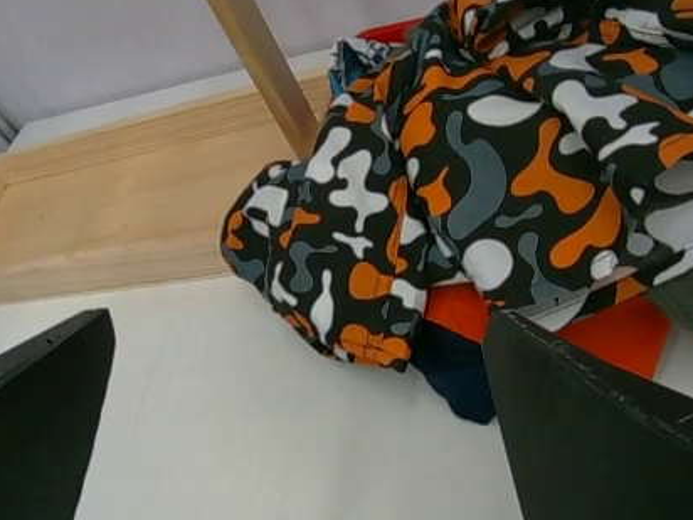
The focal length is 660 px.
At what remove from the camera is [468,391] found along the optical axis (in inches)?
17.71

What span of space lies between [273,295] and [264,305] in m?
0.140

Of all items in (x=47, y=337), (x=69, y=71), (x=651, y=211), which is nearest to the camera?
(x=47, y=337)

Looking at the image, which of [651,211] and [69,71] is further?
[69,71]

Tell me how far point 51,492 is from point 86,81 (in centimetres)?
96.6

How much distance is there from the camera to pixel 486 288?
1.154 feet

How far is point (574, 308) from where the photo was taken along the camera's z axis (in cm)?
35.9

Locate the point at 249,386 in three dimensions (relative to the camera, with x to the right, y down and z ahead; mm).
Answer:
(-80, 102, 555)

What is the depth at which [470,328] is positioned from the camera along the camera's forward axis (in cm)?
41.7

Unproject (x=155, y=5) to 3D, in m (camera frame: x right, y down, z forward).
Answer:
(-0.246, -0.332, 0.842)

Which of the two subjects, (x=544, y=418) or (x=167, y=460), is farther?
(x=167, y=460)

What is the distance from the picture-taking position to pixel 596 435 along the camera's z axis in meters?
0.100

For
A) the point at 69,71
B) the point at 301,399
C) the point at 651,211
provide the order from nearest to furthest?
the point at 651,211, the point at 301,399, the point at 69,71

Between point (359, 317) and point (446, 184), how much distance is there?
98mm

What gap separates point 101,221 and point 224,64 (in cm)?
28.1

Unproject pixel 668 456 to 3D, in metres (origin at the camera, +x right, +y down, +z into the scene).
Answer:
(0.038, 0.023, 0.081)

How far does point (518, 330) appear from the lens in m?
0.134

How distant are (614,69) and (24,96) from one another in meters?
0.925

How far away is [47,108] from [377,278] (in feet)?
2.703

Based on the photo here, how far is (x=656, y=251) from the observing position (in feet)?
1.114

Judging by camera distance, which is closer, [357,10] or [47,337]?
[47,337]

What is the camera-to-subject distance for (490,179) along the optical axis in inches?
14.74

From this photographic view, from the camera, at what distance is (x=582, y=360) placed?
4.35 inches
